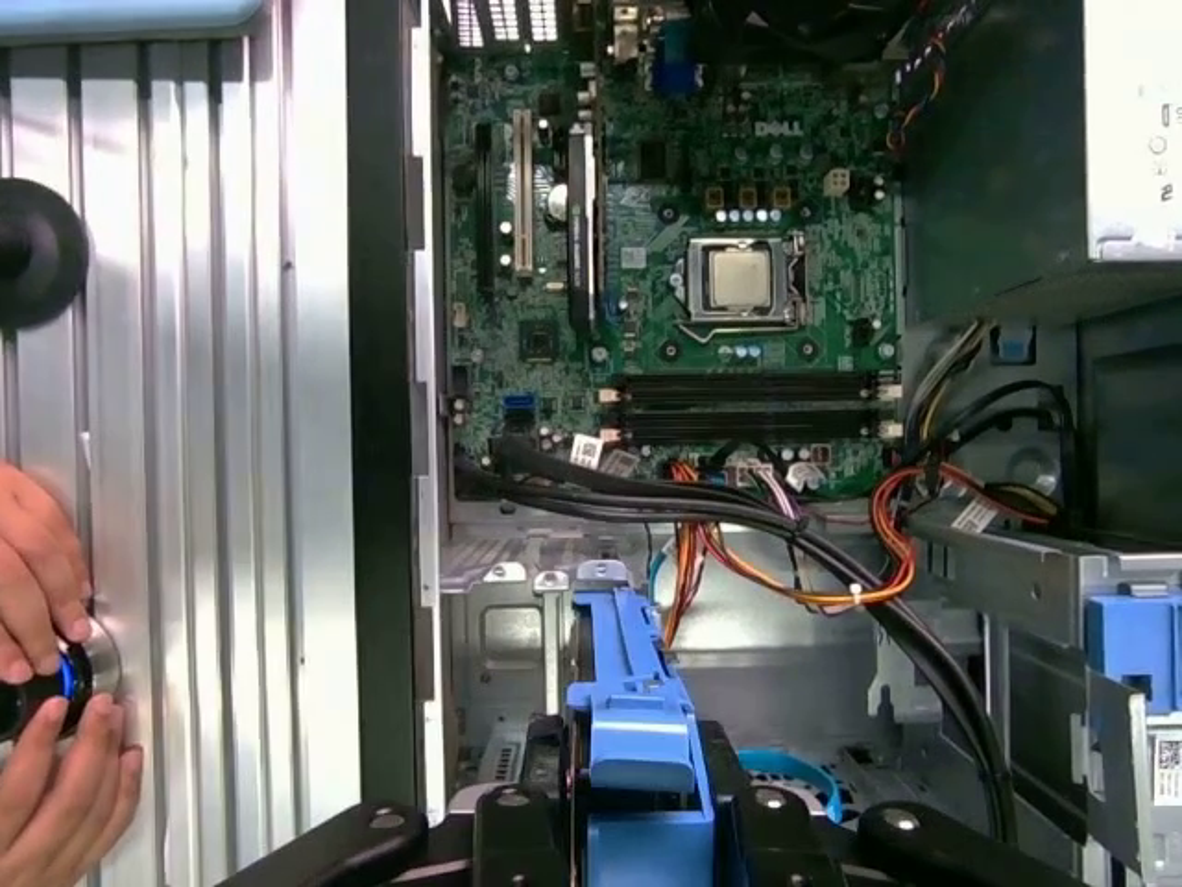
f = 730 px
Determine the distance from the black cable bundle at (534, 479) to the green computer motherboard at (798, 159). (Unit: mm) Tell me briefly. 228 mm or so.
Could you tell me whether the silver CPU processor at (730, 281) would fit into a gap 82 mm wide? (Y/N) Y
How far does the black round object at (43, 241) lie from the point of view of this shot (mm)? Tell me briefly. It's 402 mm away.
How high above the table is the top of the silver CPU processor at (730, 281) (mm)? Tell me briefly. Its top is 20 mm up.
